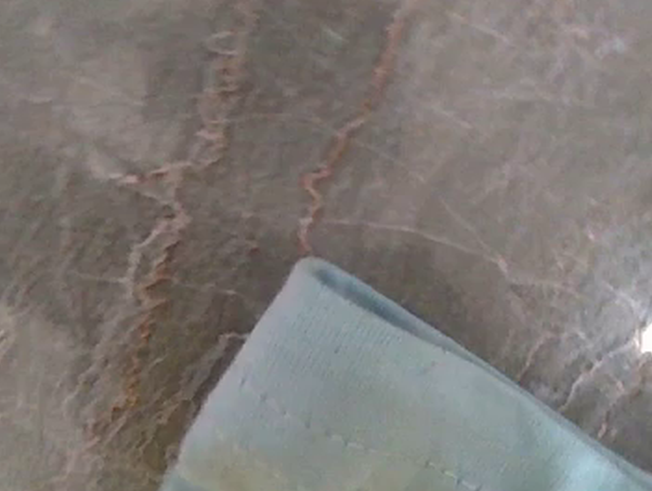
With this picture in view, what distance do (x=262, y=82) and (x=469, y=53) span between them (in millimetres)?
24

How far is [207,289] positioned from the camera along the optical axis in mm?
87

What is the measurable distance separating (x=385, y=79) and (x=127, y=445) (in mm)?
55

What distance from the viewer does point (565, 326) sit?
0.091 metres

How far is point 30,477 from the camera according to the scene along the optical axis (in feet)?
0.298

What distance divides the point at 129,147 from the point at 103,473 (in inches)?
1.63

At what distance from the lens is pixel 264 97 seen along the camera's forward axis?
83 millimetres

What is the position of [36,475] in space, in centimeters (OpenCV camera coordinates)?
(-3.7, 2.9, 9.1)

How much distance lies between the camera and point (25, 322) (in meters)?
0.087

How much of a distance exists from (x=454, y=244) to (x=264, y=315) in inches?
0.97

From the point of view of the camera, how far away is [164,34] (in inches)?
3.19

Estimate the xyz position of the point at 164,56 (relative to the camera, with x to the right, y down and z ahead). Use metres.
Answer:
(-0.018, -0.021, 0.082)

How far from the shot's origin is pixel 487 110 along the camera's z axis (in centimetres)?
8.5

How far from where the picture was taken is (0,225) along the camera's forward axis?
3.31 inches

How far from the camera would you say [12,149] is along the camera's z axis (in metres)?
0.082

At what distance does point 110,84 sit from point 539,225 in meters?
0.053

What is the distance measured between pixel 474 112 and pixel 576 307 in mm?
28

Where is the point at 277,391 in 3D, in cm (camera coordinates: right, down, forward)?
(-0.6, 1.7, 8.6)
